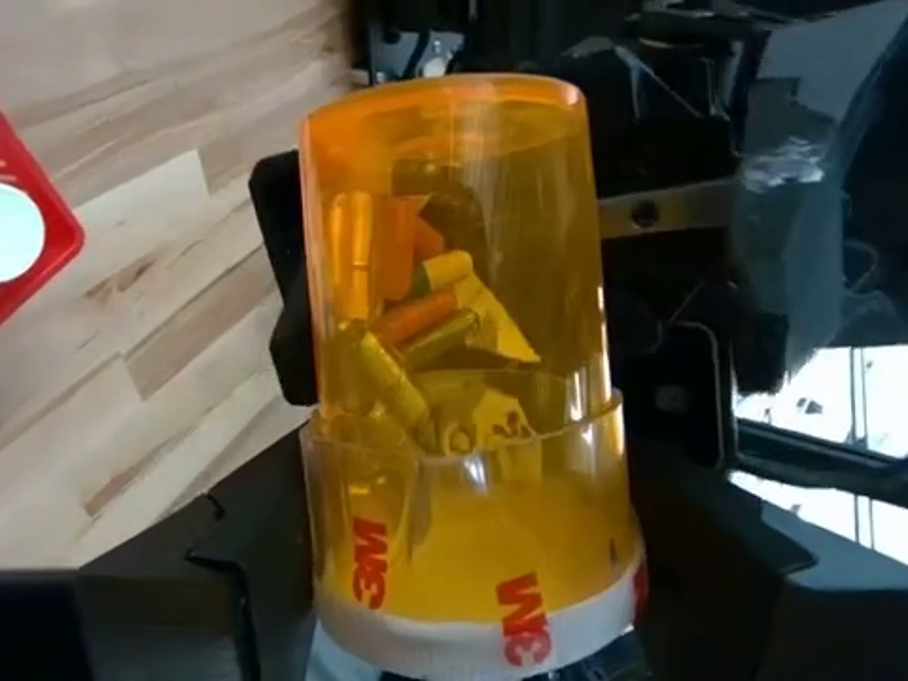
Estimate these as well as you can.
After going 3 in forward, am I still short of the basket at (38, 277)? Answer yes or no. yes
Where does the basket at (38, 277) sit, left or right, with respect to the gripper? left
